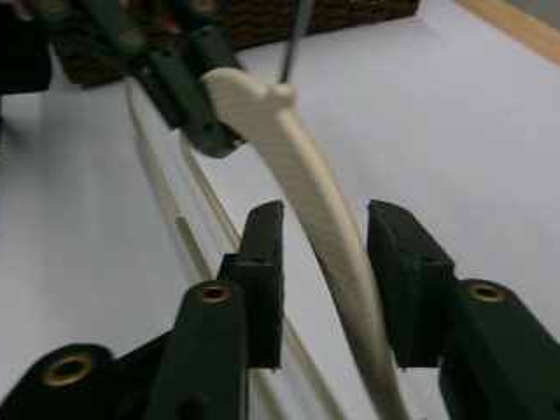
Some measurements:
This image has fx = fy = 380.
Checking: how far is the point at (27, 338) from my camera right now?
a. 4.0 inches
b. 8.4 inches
b. 8.4 inches

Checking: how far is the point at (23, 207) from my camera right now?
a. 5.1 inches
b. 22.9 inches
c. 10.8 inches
c. 10.8 inches

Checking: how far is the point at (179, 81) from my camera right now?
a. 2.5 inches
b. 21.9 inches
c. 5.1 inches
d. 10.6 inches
c. 5.1 inches

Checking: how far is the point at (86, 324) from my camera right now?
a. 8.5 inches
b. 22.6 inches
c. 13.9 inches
a. 8.5 inches

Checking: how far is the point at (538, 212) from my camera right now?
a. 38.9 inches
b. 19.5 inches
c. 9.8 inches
c. 9.8 inches

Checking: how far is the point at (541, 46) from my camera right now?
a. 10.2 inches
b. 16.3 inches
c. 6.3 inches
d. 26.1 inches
b. 16.3 inches

